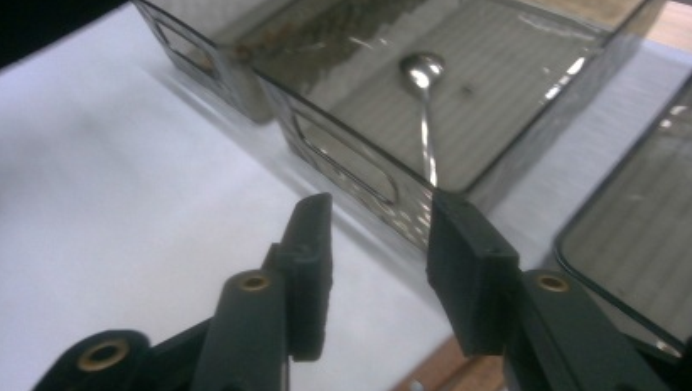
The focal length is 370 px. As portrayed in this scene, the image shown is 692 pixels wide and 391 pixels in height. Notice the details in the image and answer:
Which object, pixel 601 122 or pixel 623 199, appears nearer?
pixel 623 199

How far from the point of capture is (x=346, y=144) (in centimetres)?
19.5

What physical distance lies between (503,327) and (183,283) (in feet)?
0.697

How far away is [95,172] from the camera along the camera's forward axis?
0.300 metres

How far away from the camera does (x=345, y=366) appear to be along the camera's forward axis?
19.4 centimetres

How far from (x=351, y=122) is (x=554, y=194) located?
0.495ft

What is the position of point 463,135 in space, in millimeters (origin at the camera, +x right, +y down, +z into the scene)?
(85, -43, 266)

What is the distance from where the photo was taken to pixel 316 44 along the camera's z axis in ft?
0.877

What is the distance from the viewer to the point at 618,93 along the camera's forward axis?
0.268 meters

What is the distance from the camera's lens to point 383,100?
0.970ft

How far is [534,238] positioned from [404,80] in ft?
0.534

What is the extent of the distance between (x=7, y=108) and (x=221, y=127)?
24.1 centimetres

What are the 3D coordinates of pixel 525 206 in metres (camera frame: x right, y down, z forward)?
(0.113, 0.007, 0.229)

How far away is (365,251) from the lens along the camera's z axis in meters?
0.229

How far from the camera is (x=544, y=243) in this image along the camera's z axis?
0.706ft

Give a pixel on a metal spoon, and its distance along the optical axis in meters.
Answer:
[424,88], 0.296 meters

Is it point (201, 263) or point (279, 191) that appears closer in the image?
point (201, 263)
